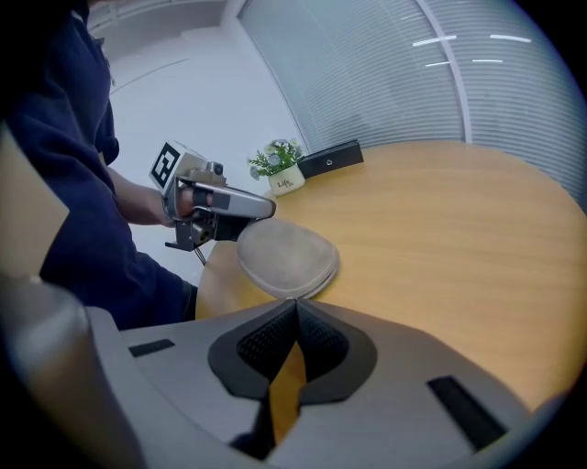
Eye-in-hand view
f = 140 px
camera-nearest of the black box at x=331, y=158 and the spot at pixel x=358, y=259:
The spot at pixel x=358, y=259
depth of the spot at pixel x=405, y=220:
15.4 cm
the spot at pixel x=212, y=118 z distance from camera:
79.1 cm
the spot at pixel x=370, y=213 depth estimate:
20.0 cm
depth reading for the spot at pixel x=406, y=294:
9.0 cm
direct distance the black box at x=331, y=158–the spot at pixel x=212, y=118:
102.9 cm
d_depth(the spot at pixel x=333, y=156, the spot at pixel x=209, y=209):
29.7 cm
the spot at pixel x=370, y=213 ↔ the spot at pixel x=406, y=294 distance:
13.8 cm
